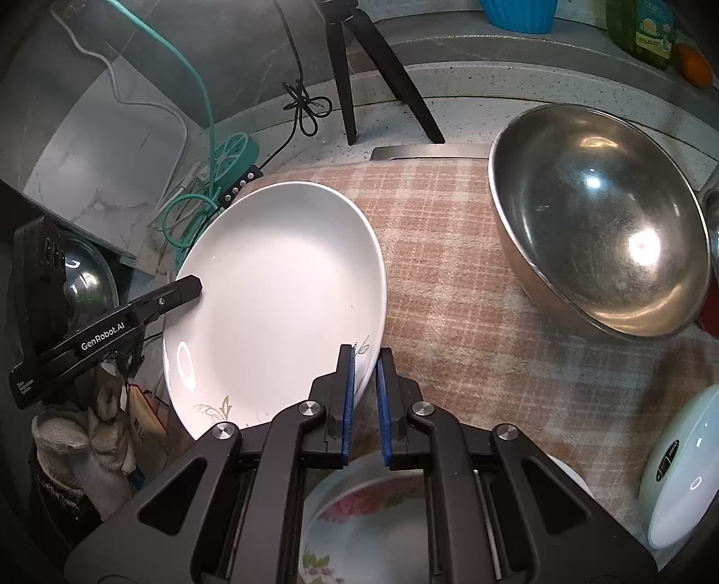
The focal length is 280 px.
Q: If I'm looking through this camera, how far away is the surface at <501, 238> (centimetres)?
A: Looks like 11.6 cm.
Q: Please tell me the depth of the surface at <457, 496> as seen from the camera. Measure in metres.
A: Maybe 0.046 m.
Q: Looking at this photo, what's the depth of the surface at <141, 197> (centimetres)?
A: Close to 36.5 cm.
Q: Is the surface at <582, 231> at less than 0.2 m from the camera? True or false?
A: True.
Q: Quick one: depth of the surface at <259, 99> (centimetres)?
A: It's about 36.0 cm away.
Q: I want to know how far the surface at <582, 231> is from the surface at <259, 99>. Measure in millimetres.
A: ~468 mm
